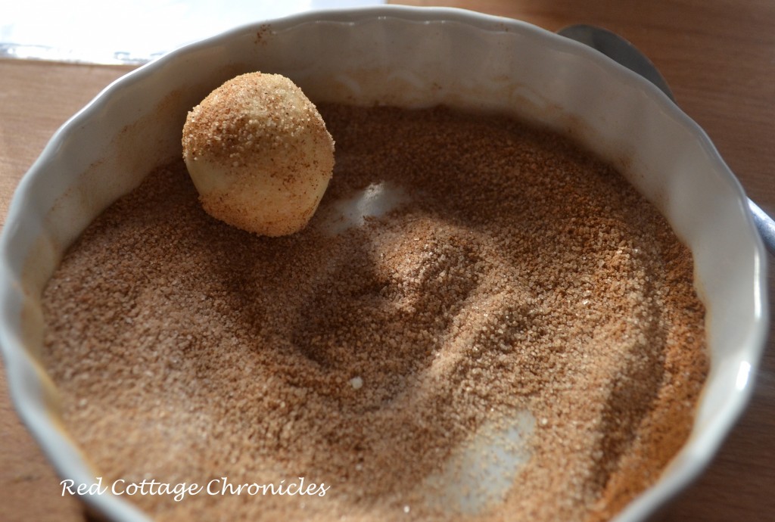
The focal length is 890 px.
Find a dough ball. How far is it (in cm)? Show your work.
Location: (259, 154)
Endpoints: (229, 79), (290, 233)
Apparent size = √((290 - 229)² + (233 - 79)²) = 166 px
True size ≈ 3.5 cm
Distance = focal length × true size / apparent size = 890 × 3.5 / 166 = 18.8 cm
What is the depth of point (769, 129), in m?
0.219
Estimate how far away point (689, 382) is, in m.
0.175
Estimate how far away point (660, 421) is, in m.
0.172
